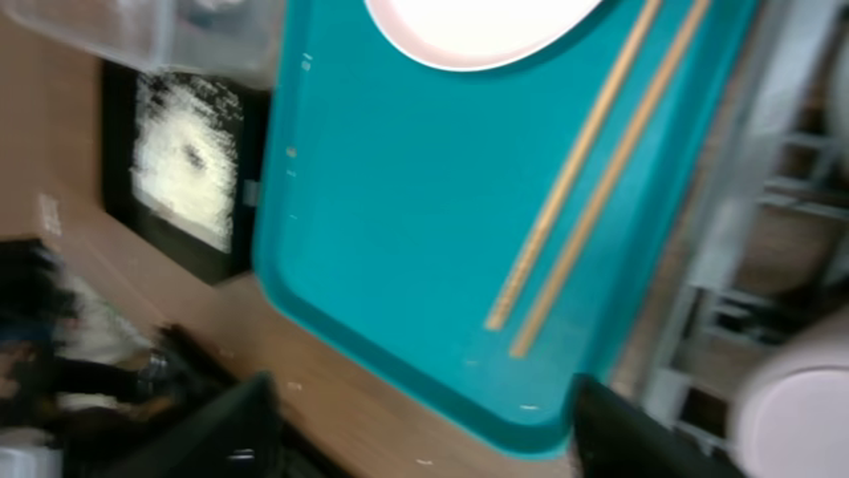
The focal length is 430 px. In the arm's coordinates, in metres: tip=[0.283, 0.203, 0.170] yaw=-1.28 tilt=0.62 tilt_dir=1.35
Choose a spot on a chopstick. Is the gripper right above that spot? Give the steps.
Chopstick: at (571, 251)
Where the gripper would land: (586, 263)
Error right in the picture ~ -0.009 m
Error up in the picture ~ 0.006 m
Picture right, in the arm's axes = (cos(yaw), sin(yaw)) = (cos(-1.28), sin(-1.28)) = (0.287, -0.958)
Picture up, in the arm's axes = (-sin(yaw), cos(yaw)) = (0.958, 0.287)
Move = error right * picture right + error up * picture up = -0.009 * (0.287, -0.958) + 0.006 * (0.958, 0.287) = (0.003, 0.010) m
Target = tip + move = (0.283, 0.203) + (0.003, 0.010) = (0.286, 0.213) m
Distance to move = sqrt(0.003**2 + 0.010**2) = 0.010 m
Lined up (within 0.02 m)? 0.010 < 0.02, so yes
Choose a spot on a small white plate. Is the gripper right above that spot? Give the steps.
Small white plate: at (460, 35)
Where the gripper would land: (586, 263)
Error right in the picture ~ -0.082 m
Error up in the picture ~ 0.135 m
Picture right, in the arm's axes = (cos(yaw), sin(yaw)) = (cos(-1.28), sin(-1.28)) = (0.287, -0.958)
Picture up, in the arm's axes = (-sin(yaw), cos(yaw)) = (0.958, 0.287)
Move = error right * picture right + error up * picture up = -0.082 * (0.287, -0.958) + 0.135 * (0.958, 0.287) = (0.106, 0.117) m
Target = tip + move = (0.283, 0.203) + (0.106, 0.117) = (0.389, 0.320) m
Distance to move = sqrt(0.106**2 + 0.117**2) = 0.158 m
Lined up (within 0.02 m)? 0.158 >= 0.02, so no
